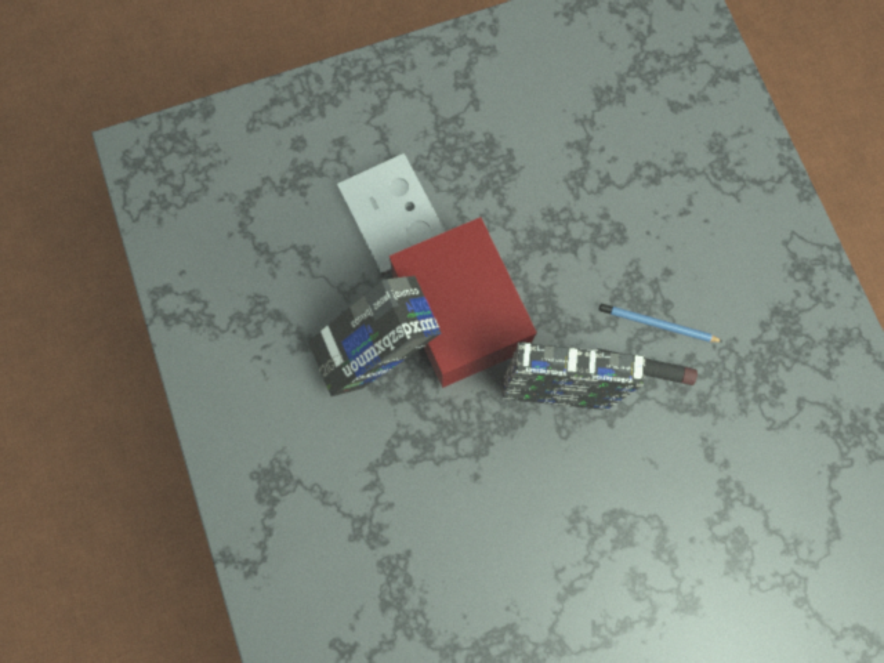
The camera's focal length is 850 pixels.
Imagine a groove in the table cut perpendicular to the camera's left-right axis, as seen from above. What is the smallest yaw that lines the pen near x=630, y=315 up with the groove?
75°
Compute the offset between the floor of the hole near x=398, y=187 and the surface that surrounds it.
6 mm
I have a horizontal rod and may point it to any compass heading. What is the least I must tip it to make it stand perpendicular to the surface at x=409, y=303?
48°
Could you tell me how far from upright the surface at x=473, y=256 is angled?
90°
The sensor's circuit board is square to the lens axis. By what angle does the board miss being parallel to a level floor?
13°
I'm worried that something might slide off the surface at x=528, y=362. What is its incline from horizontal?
0°
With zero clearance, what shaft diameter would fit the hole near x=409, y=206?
11 mm
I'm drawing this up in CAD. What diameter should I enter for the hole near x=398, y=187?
22 mm
